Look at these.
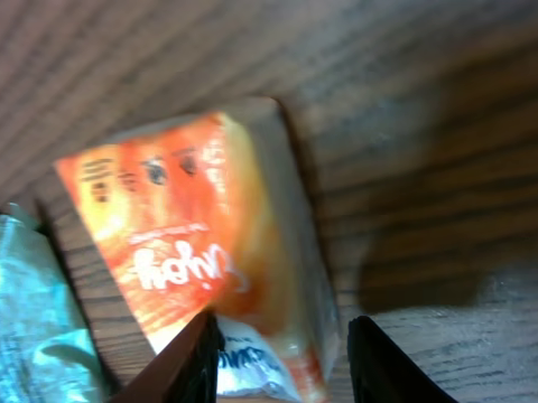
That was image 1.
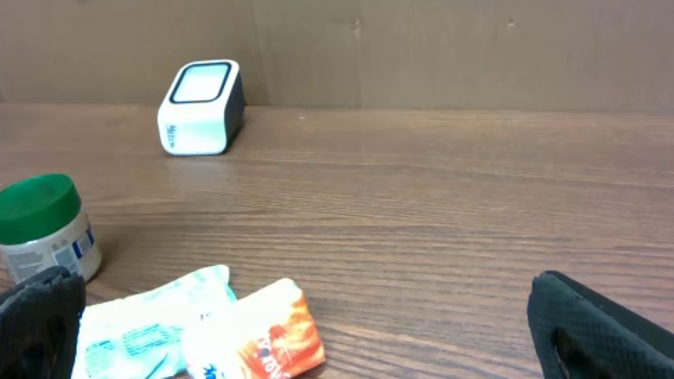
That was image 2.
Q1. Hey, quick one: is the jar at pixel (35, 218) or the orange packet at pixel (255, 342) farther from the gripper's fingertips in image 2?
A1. jar

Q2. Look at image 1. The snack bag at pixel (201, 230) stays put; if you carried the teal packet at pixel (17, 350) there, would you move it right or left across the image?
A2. right

